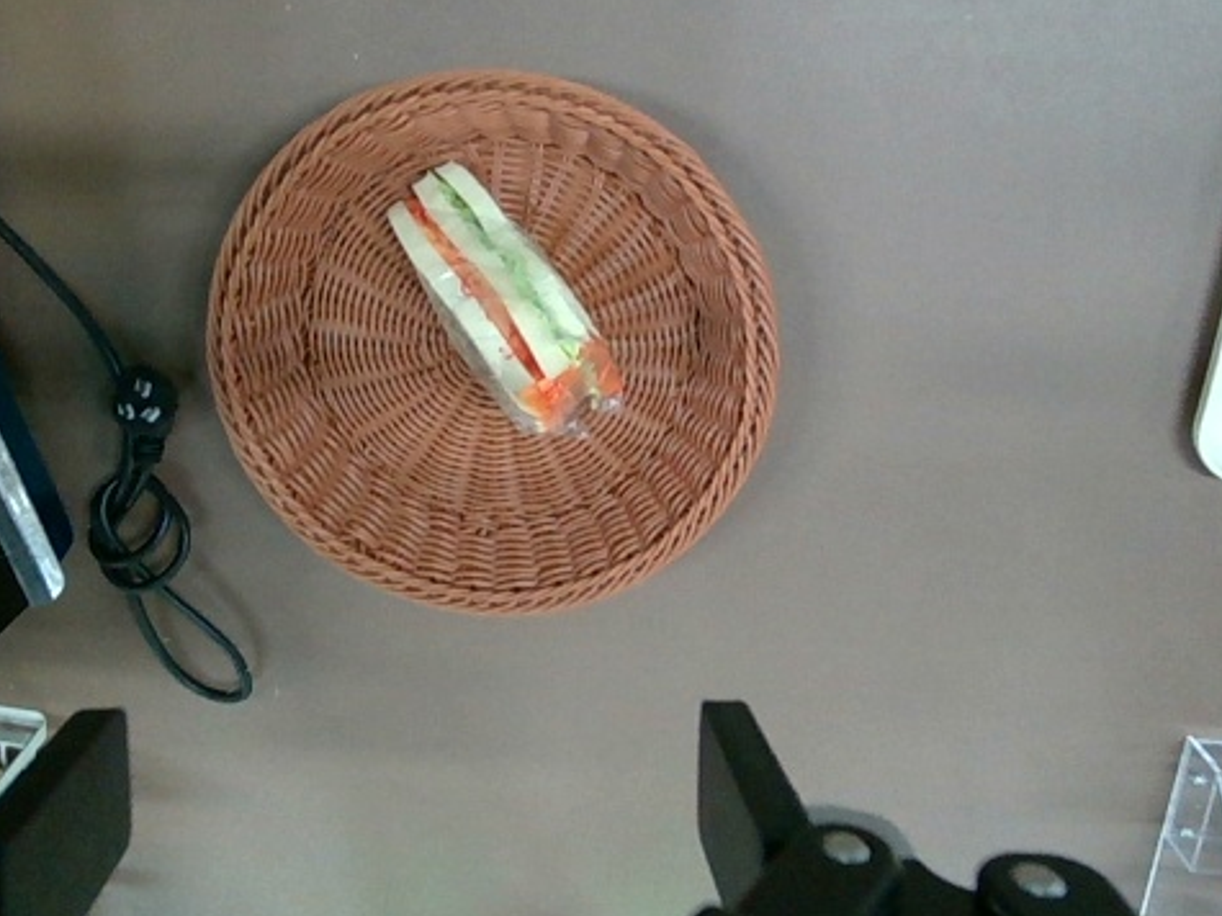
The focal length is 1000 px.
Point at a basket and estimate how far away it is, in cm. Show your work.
Location: (320, 477)
Edge pixels: (207, 343), (778, 343)
Apparent span = 778 − 207 = 571 px
True span ≈ 29.4 cm
Depth = focal length × true span / apparent span = 1000 × 29.4 / 571 = 51.5 cm
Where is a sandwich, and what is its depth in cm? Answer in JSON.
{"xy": [510, 310], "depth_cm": 44.9}
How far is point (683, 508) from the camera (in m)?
0.536
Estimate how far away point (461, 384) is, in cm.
55.9
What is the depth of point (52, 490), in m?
0.570
